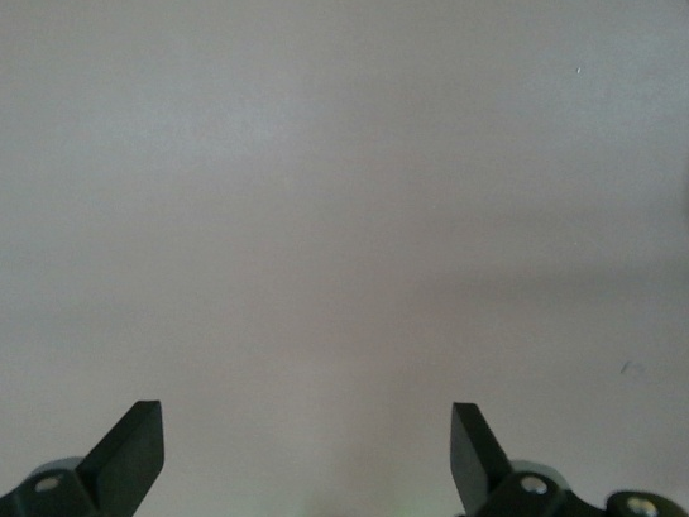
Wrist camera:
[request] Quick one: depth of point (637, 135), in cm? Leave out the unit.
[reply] 58.1
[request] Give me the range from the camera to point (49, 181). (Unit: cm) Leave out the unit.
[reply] 63.3
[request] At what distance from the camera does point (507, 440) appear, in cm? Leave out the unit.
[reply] 66.3
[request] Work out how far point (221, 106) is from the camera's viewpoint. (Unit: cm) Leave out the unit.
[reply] 60.2
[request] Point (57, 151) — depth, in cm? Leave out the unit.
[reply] 62.5
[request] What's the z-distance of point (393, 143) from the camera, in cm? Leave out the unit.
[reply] 59.8
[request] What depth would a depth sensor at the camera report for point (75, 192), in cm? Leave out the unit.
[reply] 63.4
